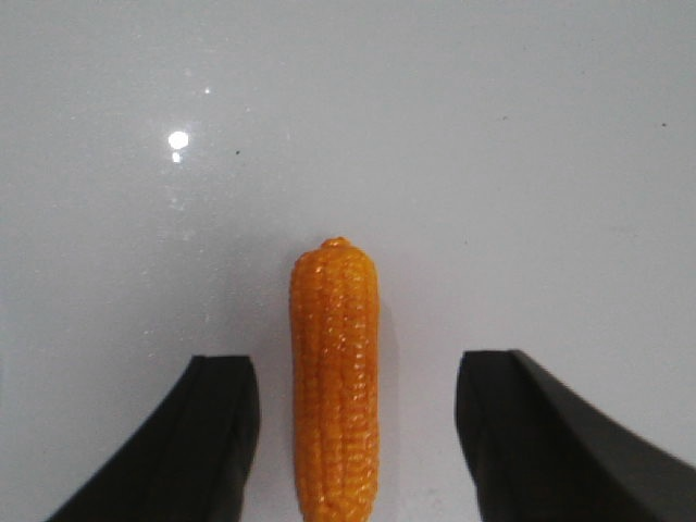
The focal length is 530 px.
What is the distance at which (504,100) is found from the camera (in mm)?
333

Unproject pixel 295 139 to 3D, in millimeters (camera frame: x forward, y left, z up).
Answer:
(318, 29, 65)

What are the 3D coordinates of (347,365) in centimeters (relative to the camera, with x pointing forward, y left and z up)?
(23.6, -0.1, -5.2)

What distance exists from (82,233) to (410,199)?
0.601 feet

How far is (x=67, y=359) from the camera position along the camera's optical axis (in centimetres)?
27.4

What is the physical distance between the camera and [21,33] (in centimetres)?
33.1

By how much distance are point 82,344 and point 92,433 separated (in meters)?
0.045

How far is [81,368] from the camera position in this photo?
0.897 ft

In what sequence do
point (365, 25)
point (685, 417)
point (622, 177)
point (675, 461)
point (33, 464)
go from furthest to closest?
point (365, 25)
point (622, 177)
point (685, 417)
point (33, 464)
point (675, 461)

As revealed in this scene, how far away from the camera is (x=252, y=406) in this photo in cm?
10.4

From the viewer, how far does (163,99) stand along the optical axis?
321 mm

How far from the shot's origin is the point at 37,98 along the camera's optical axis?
318 mm

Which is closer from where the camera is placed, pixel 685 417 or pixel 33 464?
pixel 33 464

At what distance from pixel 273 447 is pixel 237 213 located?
0.413 feet

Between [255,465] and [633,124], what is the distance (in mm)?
295

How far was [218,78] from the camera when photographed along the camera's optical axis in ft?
1.074

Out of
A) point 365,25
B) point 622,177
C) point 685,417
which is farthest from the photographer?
point 365,25

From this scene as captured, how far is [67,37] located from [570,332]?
342 mm

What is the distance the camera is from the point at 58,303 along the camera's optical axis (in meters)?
0.282

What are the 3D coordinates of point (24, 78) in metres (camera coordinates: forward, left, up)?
(0.321, 0.190, 0.101)

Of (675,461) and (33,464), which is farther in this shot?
(33,464)

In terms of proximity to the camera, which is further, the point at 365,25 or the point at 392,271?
the point at 365,25

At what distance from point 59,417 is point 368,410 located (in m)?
0.155
